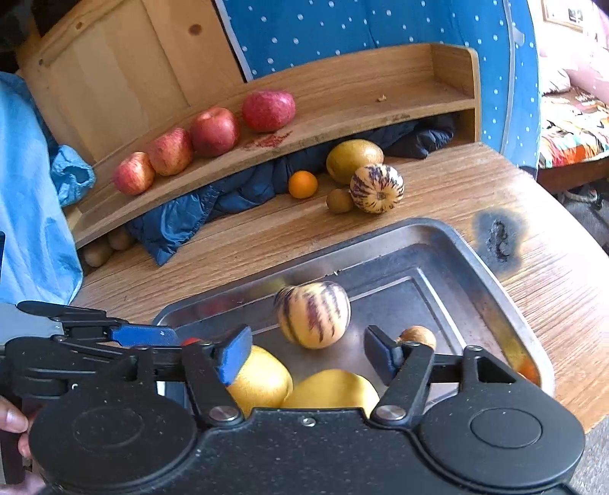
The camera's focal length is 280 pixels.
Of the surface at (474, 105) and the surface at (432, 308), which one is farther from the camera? The surface at (474, 105).
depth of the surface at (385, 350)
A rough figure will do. Approximately 10 centimeters.
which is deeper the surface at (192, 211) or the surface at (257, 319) The surface at (192, 211).
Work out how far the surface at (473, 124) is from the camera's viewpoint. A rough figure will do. Approximately 31 centimeters.
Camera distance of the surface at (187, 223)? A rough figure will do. Approximately 34 centimeters.
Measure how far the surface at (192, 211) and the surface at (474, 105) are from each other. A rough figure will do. Approximately 40 centimeters.
